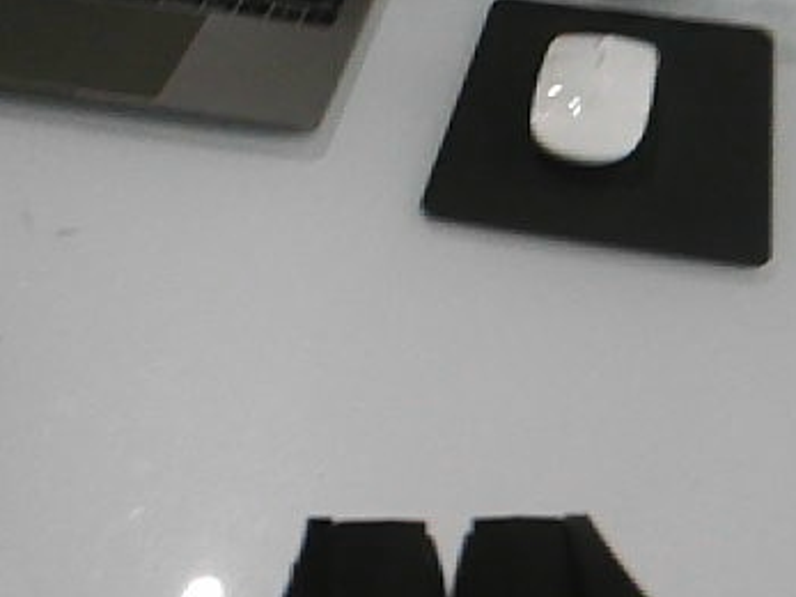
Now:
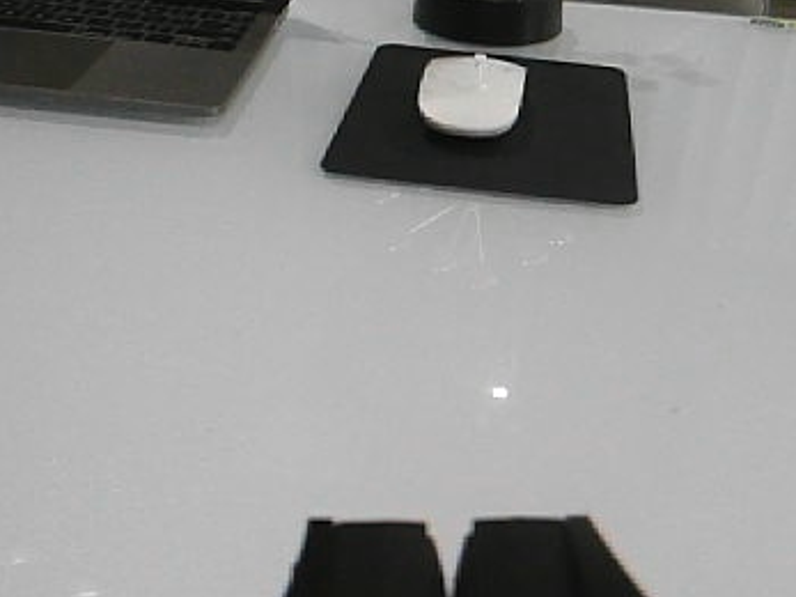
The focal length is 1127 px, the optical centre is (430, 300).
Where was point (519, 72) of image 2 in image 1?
[651, 58]
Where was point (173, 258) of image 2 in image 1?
[260, 355]
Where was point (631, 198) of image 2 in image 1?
[763, 254]
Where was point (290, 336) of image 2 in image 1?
[378, 477]
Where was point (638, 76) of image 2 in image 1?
[787, 40]
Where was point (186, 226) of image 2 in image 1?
[276, 303]
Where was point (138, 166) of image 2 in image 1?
[228, 209]
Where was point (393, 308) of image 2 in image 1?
[489, 435]
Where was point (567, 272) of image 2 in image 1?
[684, 376]
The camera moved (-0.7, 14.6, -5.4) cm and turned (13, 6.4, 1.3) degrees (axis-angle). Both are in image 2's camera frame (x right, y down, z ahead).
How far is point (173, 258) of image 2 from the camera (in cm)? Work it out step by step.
In image 1: (260, 355)
Lens distortion: small
Without the rotation = (260, 355) rotated by (-13, -6.4, -1.3) degrees = (123, 629)
Disparity in y = 629 − 258 = 371 px
Pixels from centre = 629 − 300 = 329 px
Depth = (focal length × move down − pixels from centre × move ahead) / disparity = (1127 × 14.6 − 329 × (-5.4)) / 371 = (16454.2 − (-1776.6)) / 371 = 18230.8 / 371 = 49.1 cm
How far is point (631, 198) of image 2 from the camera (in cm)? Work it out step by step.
In image 1: (763, 254)
Lens distortion: small
Without the rotation = (763, 254) rotated by (-13, -6.4, -1.3) degrees = (635, 504)
Disparity in y = 504 − 198 = 306 px
Pixels from centre = 504 − 300 = 204 px
Depth = (focal length × move down − pixels from centre × move ahead) / disparity = (1127 × 14.6 − 204 × (-5.4)) / 306 = (16454.2 − (-1101.6)) / 306 = 17555.8 / 306 = 57.4 cm
